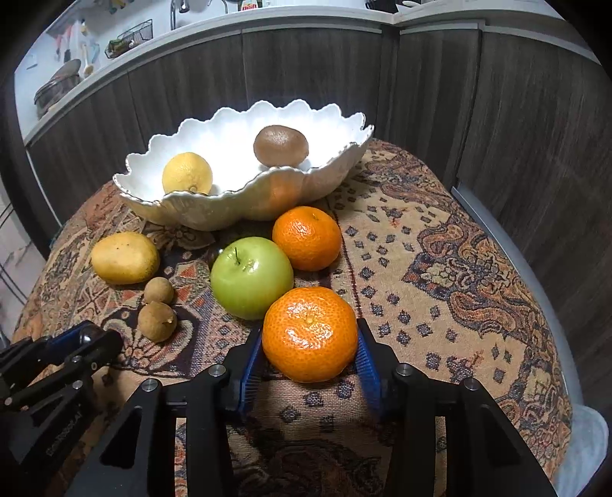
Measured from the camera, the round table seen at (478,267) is sixteen centimetres away.
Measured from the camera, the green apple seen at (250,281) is twelve centimetres away.
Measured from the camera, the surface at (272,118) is thirty-one centimetres away.
